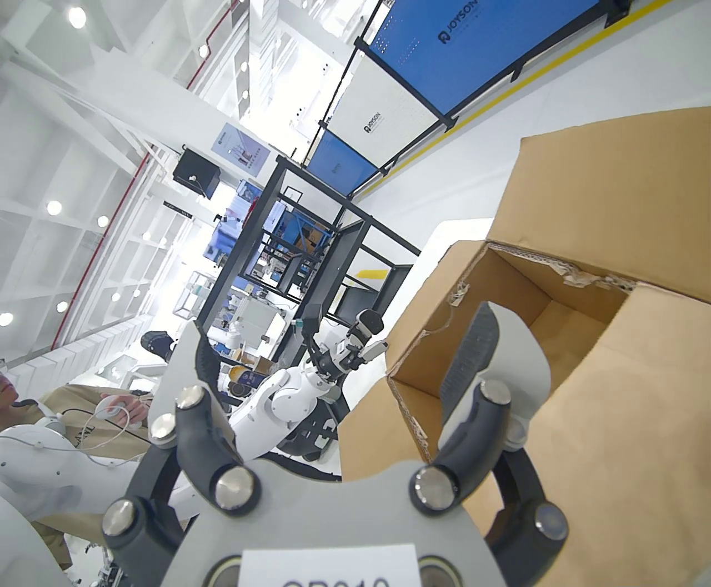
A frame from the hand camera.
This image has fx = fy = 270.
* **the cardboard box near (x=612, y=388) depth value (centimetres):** 16.6
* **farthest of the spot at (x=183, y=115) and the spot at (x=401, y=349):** spot at (x=183, y=115)
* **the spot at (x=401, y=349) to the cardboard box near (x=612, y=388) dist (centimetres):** 24.8
